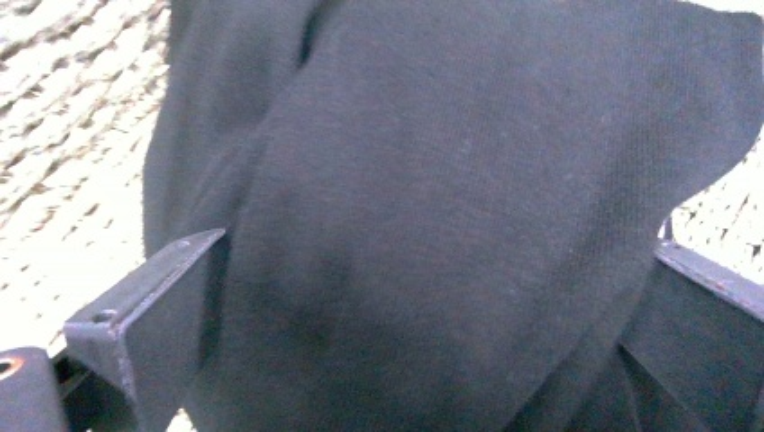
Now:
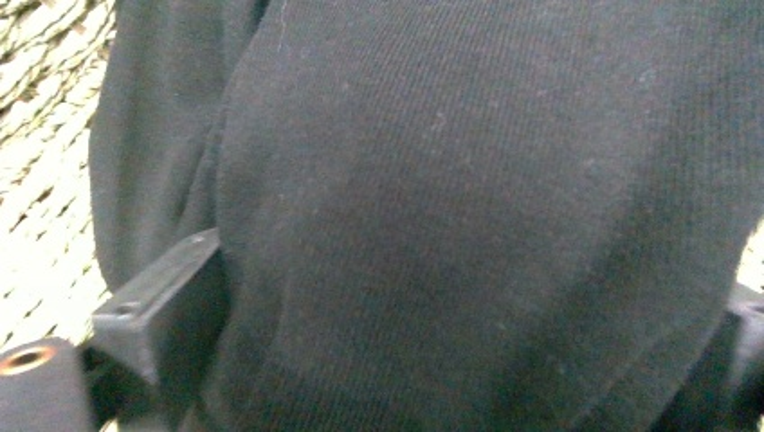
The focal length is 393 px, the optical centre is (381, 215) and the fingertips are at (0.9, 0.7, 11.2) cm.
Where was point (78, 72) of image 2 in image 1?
[128, 104]
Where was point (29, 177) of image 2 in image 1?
[79, 193]
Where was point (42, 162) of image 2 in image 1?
[91, 181]
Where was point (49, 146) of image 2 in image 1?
[98, 167]
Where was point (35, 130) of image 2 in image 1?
[87, 153]
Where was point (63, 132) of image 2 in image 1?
[110, 155]
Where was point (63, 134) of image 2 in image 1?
[110, 157]
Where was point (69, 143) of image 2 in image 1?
[116, 164]
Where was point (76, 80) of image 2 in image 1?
[126, 110]
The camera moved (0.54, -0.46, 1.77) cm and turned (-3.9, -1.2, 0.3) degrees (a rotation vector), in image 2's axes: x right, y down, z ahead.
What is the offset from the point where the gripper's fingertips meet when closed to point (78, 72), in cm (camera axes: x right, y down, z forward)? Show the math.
Same point in image 1: (128, 104)
Lens distortion: small
Without the rotation = (128, 104) rotated by (3.9, 1.2, -0.3) degrees = (134, 78)
Parallax in x = 134 - 78 = 56 px
Pixels from centre = 134 - 381 = -247 px
Depth = (focal length × move right - pixels from centre × move ahead) / parallax = (393 × 0.54 - (-247) × 1.77) / 56 = (212.22 - (-437.19)) / 56 = 649.41 / 56 = 11.6 cm
Right of the camera = (x - centre x) × depth / focal length = (78 - 381) × 11.6 / 393 = -8.9 cm
Down from the camera = (y - centre y) × depth / focal length = (72 - 215) × 11.6 / 393 = -4.2 cm
From the fingertips = (right, down, depth) - fingertips = (-8.9, -4.2, 11.6) - (0.9, 0.7, 11.2) = (-9.8, -4.9, 0.4) cm
If I closed now, would that point be between the fingertips? no
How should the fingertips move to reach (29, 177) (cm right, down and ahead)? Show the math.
Same point in image 1: (79, 193)
Lens distortion: small
Without the rotation = (79, 193) rotated by (3.9, 1.2, -0.3) degrees = (90, 168)
Parallax in x = 90 - 29 = 61 px
Pixels from centre = 90 - 381 = -291 px
Depth = (focal length × move right - pixels from centre × move ahead) / parallax = (393 × 0.54 - (-291) × 1.77) / 61 = (212.22 - (-515.07)) / 61 = 727.29 / 61 = 11.9 cm
Right of the camera = (x - centre x) × depth / focal length = (29 - 381) × 11.9 / 393 = -10.7 cm
Down from the camera = (y - centre y) × depth / focal length = (177 - 215) × 11.9 / 393 = -1.2 cm
From the fingertips = (right, down, depth) - fingertips = (-10.7, -1.2, 11.9) - (0.9, 0.7, 11.2) = (-11.6, -1.9, 0.7) cm
If I closed now, would that point be between the fingertips? no
